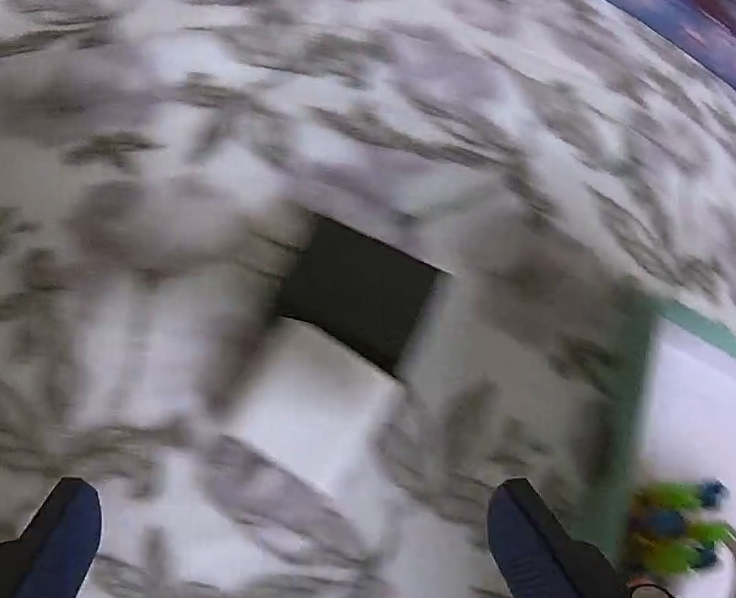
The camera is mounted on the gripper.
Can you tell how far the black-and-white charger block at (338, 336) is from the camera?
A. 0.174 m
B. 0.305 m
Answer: A
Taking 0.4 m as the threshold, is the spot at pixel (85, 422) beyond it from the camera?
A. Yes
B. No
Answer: B
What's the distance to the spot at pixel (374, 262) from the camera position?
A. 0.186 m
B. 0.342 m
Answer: A
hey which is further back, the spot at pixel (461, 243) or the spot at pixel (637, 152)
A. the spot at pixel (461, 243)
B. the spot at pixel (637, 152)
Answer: B
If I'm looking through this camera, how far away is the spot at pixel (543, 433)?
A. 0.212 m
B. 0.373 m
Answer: A
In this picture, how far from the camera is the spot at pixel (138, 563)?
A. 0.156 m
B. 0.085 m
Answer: A
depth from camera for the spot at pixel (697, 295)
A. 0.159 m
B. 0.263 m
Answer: B
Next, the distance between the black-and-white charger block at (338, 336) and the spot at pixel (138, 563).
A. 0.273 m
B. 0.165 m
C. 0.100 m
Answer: C
